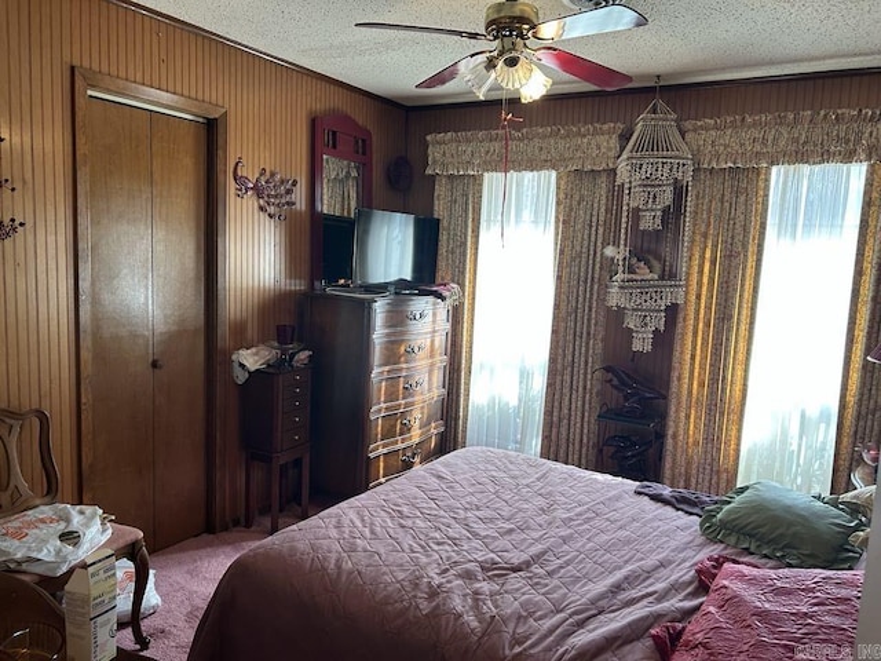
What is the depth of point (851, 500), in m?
2.420
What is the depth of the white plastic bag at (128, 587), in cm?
284.8
